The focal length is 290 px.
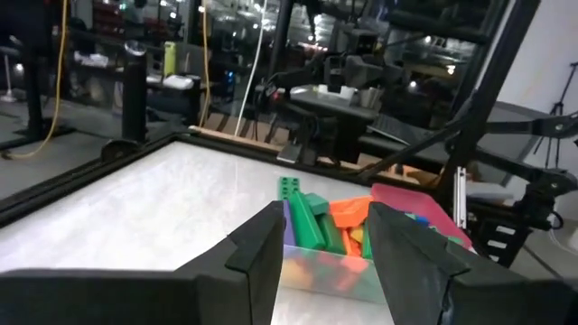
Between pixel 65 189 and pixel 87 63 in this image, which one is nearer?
pixel 65 189

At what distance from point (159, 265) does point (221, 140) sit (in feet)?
1.68

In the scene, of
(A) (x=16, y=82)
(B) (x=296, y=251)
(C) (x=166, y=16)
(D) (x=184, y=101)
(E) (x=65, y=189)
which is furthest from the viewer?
(C) (x=166, y=16)

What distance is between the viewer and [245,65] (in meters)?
3.69

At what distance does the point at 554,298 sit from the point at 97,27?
4.49m

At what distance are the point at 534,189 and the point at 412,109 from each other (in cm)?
304.1

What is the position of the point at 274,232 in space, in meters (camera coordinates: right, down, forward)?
(-0.005, 0.019, 0.083)

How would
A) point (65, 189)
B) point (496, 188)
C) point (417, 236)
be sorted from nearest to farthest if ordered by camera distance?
point (417, 236) < point (65, 189) < point (496, 188)

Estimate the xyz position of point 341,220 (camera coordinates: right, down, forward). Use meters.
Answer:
(0.067, 0.073, 0.391)

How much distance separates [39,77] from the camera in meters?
2.46

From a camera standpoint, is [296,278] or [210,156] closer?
[296,278]

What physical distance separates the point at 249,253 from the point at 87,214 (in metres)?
0.47

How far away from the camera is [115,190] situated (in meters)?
0.50

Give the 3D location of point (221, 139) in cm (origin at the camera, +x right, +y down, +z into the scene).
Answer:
(-20.0, -7.5, 83.8)

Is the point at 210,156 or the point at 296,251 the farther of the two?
the point at 210,156

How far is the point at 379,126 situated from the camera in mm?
1070

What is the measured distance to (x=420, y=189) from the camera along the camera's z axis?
0.79 m

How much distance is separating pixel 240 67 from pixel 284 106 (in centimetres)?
305.6

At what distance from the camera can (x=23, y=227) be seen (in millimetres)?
381

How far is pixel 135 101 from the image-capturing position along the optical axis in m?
1.78

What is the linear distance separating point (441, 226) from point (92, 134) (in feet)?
11.28

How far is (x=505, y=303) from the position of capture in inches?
1.69

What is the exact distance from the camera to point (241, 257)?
65 millimetres
